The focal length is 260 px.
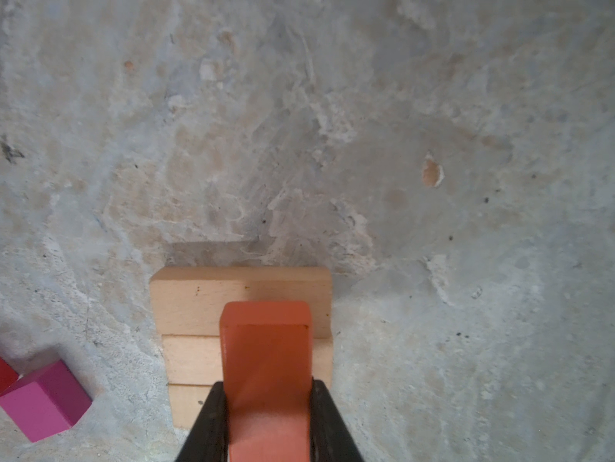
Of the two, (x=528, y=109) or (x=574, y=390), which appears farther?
(x=574, y=390)

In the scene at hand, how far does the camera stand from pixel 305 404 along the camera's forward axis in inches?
3.25

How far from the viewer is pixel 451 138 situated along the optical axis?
109 millimetres

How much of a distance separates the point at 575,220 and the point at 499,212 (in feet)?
0.093

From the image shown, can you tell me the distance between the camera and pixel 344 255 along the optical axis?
0.116 metres

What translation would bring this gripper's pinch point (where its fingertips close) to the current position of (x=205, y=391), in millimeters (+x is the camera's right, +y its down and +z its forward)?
(-33, 13, 21)

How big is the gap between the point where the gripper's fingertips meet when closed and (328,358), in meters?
0.031

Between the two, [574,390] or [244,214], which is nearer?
[244,214]

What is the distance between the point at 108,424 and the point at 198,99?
0.561 feet

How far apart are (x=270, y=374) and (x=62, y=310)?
116mm

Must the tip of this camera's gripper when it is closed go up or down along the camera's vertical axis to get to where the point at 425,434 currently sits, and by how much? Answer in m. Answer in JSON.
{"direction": "down", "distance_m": 0.043}

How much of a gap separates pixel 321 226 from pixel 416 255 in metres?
0.042

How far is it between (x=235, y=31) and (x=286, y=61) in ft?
0.067

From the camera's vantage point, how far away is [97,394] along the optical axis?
12.4 cm

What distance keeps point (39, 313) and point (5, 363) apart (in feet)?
0.134

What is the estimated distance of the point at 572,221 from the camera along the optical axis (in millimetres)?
119

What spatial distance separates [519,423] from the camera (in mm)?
141

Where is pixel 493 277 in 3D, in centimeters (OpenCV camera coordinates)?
(7.8, 1.9, 12.2)

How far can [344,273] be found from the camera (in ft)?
0.387

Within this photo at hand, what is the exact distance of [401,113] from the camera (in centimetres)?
10.6

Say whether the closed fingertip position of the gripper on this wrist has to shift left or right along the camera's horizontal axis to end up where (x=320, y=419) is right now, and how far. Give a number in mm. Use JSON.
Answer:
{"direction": "right", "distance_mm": 18}

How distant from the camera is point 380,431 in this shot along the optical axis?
0.138m

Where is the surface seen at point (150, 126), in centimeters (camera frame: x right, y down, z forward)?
(-6.4, -3.9, 9.9)

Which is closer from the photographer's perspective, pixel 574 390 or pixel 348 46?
pixel 348 46

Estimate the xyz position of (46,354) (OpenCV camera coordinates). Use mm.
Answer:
(-140, 61, 116)
